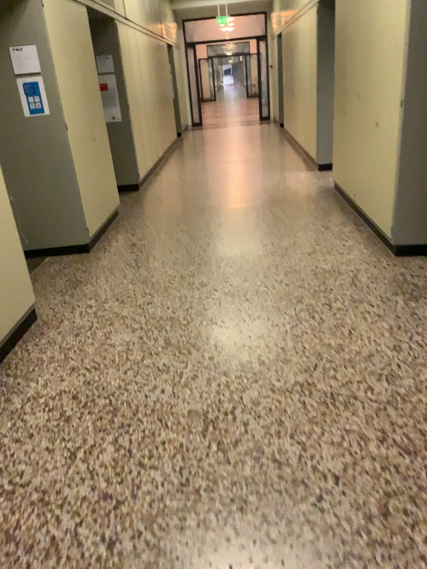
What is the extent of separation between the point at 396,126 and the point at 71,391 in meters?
2.80

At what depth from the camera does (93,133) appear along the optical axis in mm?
4590

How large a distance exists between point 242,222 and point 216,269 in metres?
1.25

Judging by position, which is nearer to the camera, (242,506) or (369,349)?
(242,506)

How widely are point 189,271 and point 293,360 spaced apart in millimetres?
1530

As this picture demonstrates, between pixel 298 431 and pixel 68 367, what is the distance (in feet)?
4.50

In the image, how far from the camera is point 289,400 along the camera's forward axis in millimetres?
2279

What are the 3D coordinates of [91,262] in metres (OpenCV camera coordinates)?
(-1.10, -0.14, 4.27)

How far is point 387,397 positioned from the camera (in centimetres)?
222

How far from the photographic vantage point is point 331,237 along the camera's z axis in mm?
4371

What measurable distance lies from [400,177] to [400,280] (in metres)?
0.75

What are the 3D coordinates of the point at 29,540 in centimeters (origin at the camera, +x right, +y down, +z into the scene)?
(-65, 93, 168)

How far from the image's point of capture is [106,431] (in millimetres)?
2178

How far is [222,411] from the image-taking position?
2.25 meters

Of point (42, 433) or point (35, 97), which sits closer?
point (42, 433)

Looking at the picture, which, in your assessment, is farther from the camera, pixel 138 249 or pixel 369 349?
pixel 138 249

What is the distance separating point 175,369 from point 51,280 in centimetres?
184

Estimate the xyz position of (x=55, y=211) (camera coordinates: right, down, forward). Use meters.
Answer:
(-1.42, -0.61, 4.26)

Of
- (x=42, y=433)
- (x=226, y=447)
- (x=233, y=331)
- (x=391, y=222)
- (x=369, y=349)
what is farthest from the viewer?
(x=391, y=222)

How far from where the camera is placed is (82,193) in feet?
14.1

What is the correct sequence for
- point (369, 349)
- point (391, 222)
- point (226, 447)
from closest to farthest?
1. point (226, 447)
2. point (369, 349)
3. point (391, 222)

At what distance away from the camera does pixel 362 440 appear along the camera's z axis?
200cm

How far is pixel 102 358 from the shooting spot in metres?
2.77
